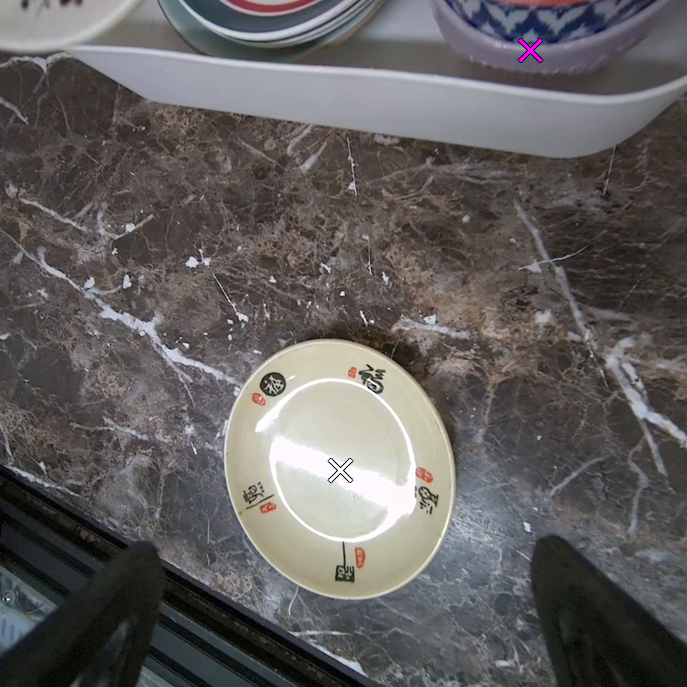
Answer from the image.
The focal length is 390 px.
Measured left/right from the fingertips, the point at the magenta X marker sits seven centimetres to the right.
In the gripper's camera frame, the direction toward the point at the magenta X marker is up.
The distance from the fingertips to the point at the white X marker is sixteen centimetres.
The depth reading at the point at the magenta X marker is fifteen centimetres.
